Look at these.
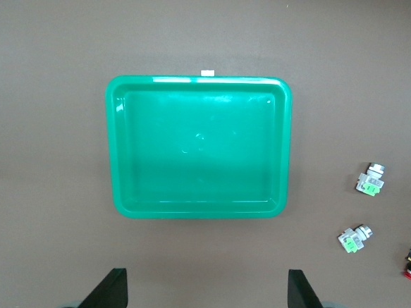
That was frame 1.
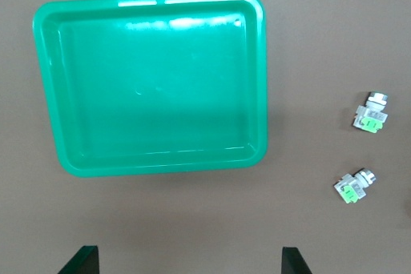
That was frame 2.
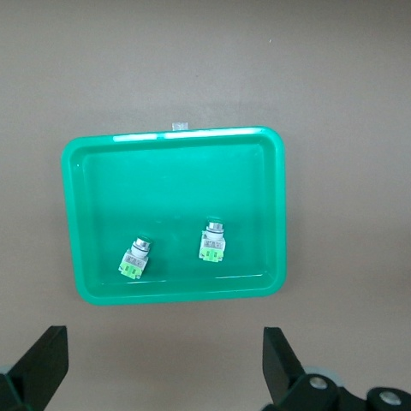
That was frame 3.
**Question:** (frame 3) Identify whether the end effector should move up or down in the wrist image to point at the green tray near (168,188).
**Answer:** up

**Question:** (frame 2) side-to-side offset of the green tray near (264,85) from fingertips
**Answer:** 91 mm to the right

